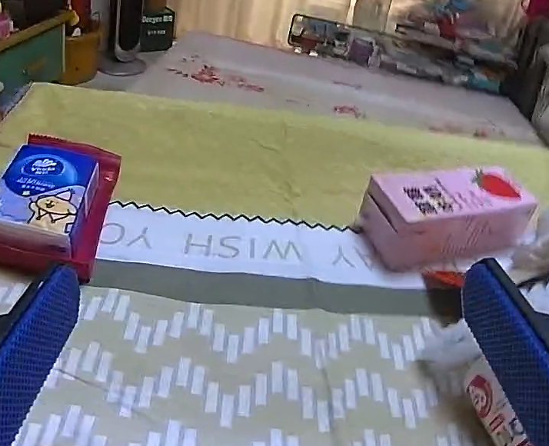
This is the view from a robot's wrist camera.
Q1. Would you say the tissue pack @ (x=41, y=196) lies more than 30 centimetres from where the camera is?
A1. nope

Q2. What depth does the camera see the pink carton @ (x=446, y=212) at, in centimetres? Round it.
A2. 27 centimetres

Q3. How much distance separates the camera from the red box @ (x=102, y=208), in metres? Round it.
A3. 0.28 metres

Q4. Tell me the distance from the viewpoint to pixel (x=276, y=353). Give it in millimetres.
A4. 221 millimetres

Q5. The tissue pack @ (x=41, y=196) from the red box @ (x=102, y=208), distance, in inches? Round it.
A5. 2 inches

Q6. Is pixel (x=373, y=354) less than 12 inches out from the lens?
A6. yep

